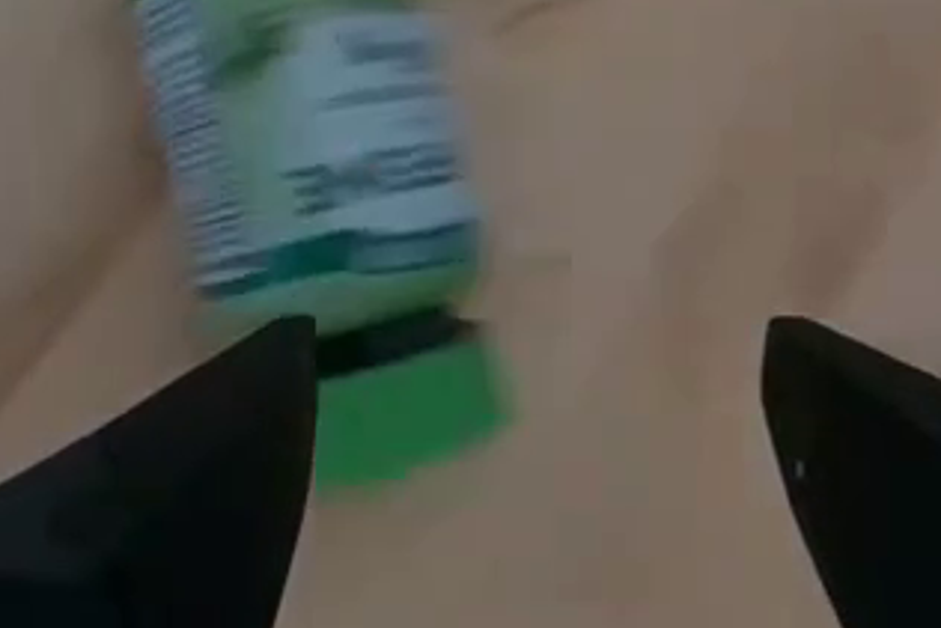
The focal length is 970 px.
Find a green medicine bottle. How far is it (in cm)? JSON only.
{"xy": [290, 40], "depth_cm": 14.6}
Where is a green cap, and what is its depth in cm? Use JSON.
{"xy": [409, 409], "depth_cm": 14.8}
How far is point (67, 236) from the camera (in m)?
0.17
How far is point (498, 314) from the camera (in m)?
0.20
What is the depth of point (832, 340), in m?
0.10
